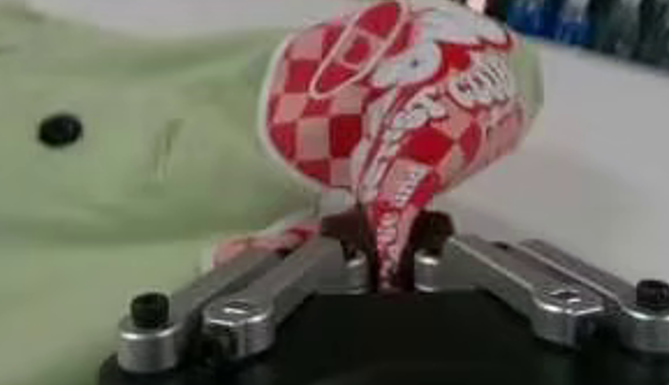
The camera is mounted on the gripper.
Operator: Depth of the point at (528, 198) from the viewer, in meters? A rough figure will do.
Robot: 0.31 meters
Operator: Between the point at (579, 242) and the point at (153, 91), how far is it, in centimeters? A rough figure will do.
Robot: 17 centimeters
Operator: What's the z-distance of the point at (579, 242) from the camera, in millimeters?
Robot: 294 millimeters
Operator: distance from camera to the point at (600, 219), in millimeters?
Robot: 309 millimeters
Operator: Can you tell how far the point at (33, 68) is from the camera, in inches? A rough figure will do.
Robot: 12 inches
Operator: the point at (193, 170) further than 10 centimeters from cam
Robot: yes
